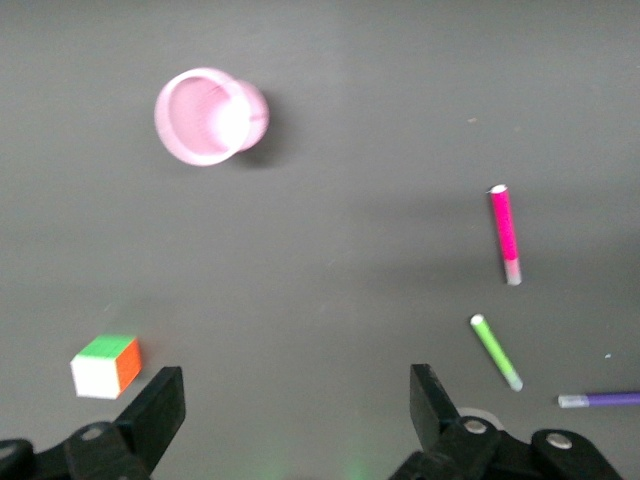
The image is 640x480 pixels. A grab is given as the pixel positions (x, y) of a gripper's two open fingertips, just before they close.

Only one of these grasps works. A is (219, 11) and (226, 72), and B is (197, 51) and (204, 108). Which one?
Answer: B

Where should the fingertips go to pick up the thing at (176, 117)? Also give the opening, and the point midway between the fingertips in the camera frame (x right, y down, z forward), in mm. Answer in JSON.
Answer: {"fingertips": [[200, 53], [208, 104]], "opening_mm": 49, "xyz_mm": [-122, -169, 396]}

